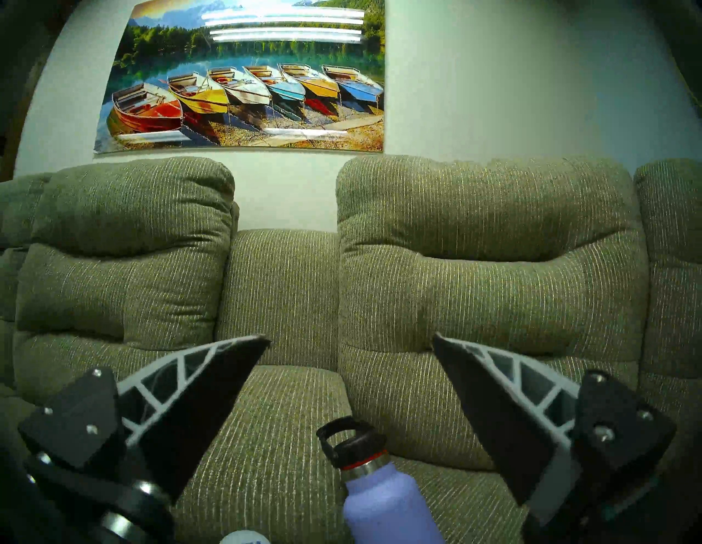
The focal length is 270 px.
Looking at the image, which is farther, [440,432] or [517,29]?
[517,29]

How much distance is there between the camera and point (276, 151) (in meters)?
0.97

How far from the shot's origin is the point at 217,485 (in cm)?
22.0

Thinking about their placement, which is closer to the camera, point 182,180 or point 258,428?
point 258,428

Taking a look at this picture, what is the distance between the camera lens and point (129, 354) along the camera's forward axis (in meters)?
0.48

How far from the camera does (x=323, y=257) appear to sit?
0.70m

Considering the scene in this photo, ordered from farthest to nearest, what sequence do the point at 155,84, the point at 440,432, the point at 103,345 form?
the point at 155,84, the point at 103,345, the point at 440,432

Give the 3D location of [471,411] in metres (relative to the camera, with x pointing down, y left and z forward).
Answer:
(0.047, -0.041, 0.081)

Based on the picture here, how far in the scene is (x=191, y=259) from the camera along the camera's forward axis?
569mm

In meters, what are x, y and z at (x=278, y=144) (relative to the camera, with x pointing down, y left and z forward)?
(-0.455, 0.256, 0.965)

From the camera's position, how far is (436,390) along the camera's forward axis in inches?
18.65

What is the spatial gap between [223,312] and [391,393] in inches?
16.91

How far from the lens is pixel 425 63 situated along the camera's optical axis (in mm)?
977

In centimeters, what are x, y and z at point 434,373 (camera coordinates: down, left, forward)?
(20.5, -16.9, 49.8)

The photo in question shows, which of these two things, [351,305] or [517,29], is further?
[517,29]

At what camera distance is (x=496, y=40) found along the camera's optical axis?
0.98m

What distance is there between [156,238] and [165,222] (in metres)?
0.04

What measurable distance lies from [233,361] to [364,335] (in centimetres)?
47.3

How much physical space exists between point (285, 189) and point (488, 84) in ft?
3.12

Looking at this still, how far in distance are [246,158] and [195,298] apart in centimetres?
62.4

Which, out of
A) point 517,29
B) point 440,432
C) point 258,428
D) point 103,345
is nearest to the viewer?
point 258,428

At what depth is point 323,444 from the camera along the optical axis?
0.803 feet

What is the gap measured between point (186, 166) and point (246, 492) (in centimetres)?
66.2
